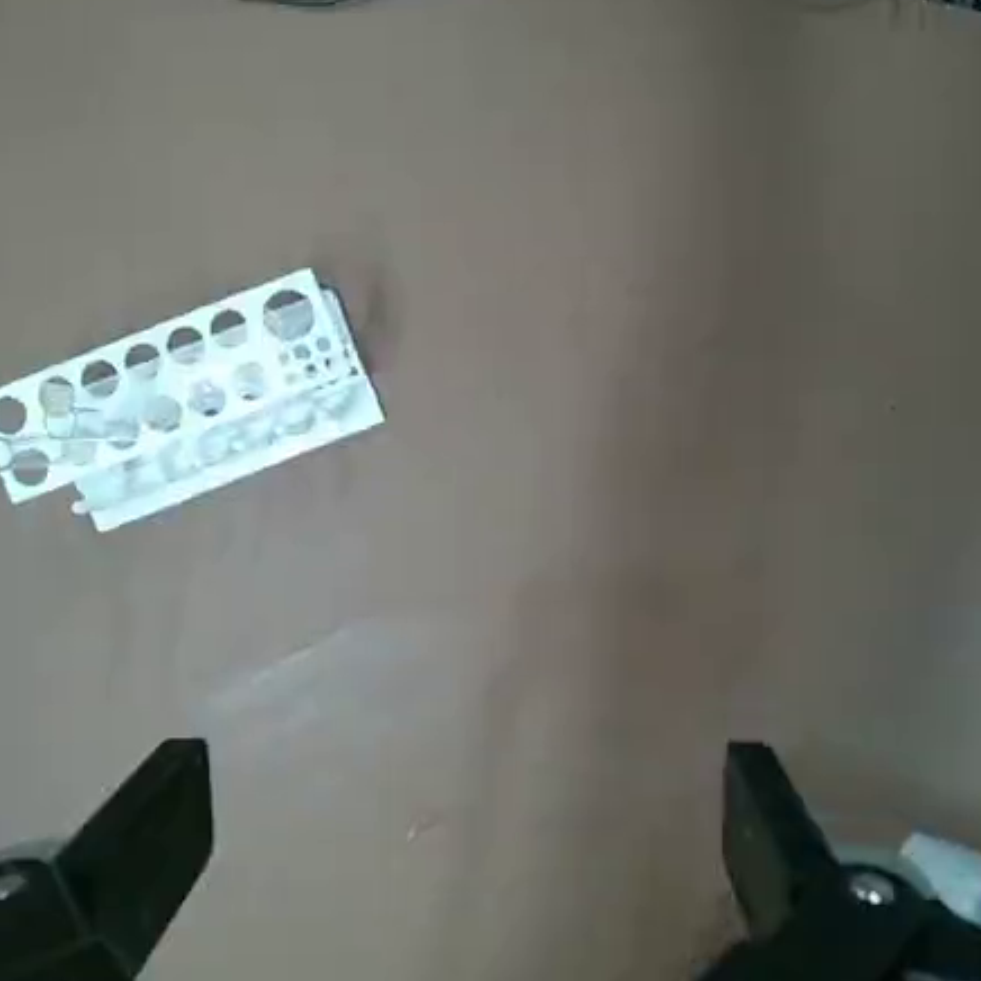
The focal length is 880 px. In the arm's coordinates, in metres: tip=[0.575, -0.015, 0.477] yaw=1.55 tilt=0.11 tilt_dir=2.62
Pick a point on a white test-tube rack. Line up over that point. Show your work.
White test-tube rack: at (167, 397)
Where the gripper would land: (484, 521)
Offset right in the image ≈ -0.191 m
Offset up in the image ≈ 0.084 m
Image right, in the arm's axes = (cos(yaw), sin(yaw)) = (cos(1.55), sin(1.55)) = (0.021, 1.000)
Image up, in the arm's axes = (-sin(yaw), cos(yaw)) = (-1.000, 0.021)
Move = offset right × image right + offset up × image up = -0.191 × (0.021, 1.000) + 0.084 × (-1.000, 0.021) = (-0.088, -0.189) m
New position = tip + move = (0.575, -0.015) + (-0.088, -0.189) = (0.487, -0.204) m
Length of the move = √((-0.088)² + (-0.189)²) = 0.208 m
Lined up before the move (within 0.02 m)? 0.208 ≥ 0.02, so no
